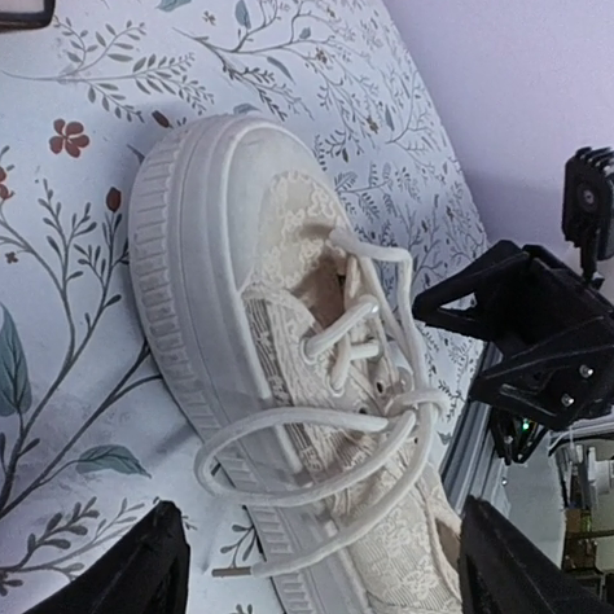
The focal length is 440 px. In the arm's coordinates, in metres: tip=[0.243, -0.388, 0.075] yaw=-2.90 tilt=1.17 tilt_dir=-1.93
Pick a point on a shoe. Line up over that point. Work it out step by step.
Shoe: at (289, 359)
Spot straight below the gripper: (156, 504)
Gap right in the image ≈ 0.011 m
Gap up in the image ≈ 0.047 m
Image right, in the arm's axes = (cos(yaw), sin(yaw)) = (cos(-2.90), sin(-2.90)) = (-0.971, -0.239)
Image up, in the arm's axes = (-sin(yaw), cos(yaw)) = (0.239, -0.971)
Move = gap right · image right + gap up · image up = 0.011 · (-0.971, -0.239) + 0.047 · (0.239, -0.971) = (0.001, -0.048) m
Target = tip + move = (0.243, -0.388) + (0.001, -0.048) = (0.244, -0.436) m
Distance to move = √(0.001² + (-0.048)²) = 0.048 m
Lined up before moving (within 0.02 m)? 0.048 ≥ 0.02, so no
